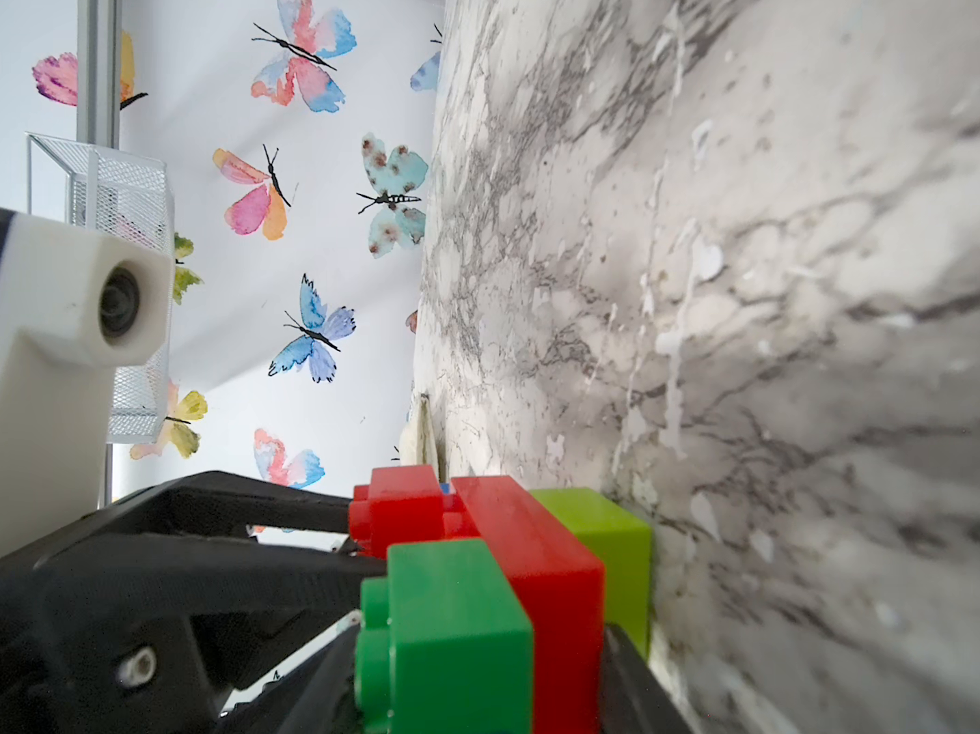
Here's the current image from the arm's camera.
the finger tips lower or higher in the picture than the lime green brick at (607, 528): Lower.
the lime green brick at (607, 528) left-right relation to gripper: Right.
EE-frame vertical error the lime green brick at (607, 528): Up by 0.02 m.
